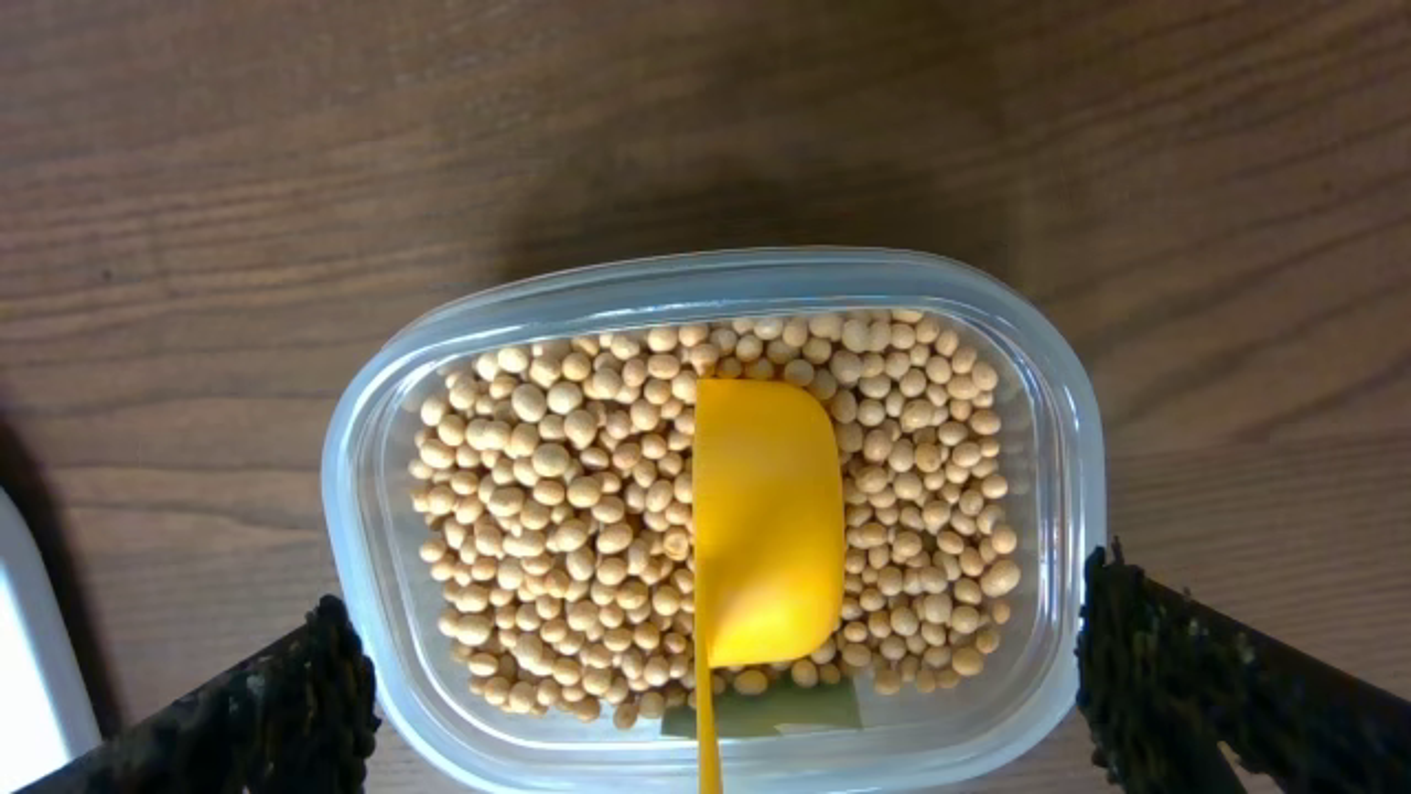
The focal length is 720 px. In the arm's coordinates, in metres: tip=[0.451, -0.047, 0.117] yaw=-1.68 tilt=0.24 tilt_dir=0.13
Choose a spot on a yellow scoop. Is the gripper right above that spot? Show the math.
Yellow scoop: at (770, 519)
Going straight down, the gripper lands at: (714, 514)
Gap right in the picture ≈ 0.012 m
Gap up in the picture ≈ -0.001 m
Picture right, in the arm's axes = (cos(yaw), sin(yaw)) = (cos(-1.68), sin(-1.68)) = (-0.109, -0.994)
Picture up, in the arm's axes = (-sin(yaw), cos(yaw)) = (0.994, -0.109)
Move = gap right * picture right + gap up * picture up = 0.012 * (-0.109, -0.994) + (-0.001) * (0.994, -0.109) = (-0.002, -0.012) m
Goal = tip + move = (0.451, -0.047) + (-0.002, -0.012) = (0.449, -0.059) m
Distance to move = sqrt((-0.002)^2 + (-0.012)^2) = 0.012 m
Lined up (within 0.02 m)? 0.012 < 0.02, so yes
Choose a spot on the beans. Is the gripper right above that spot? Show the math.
Beans: at (554, 530)
Going straight down, the gripper lands at: (714, 514)
Gap right in the picture ≈ -0.036 m
Gap up in the picture ≈ -0.009 m
Picture right, in the arm's axes = (cos(yaw), sin(yaw)) = (cos(-1.68), sin(-1.68)) = (-0.109, -0.994)
Picture up, in the arm's axes = (-sin(yaw), cos(yaw)) = (0.994, -0.109)
Move = gap right * picture right + gap up * picture up = -0.036 * (-0.109, -0.994) + (-0.009) * (0.994, -0.109) = (-0.005, 0.037) m
Goal = tip + move = (0.451, -0.047) + (-0.005, 0.037) = (0.446, -0.010) m
Distance to move = sqrt((-0.005)^2 + 0.037^2) = 0.037 m
Lined up (within 0.02 m)? 0.037 >= 0.02, so no
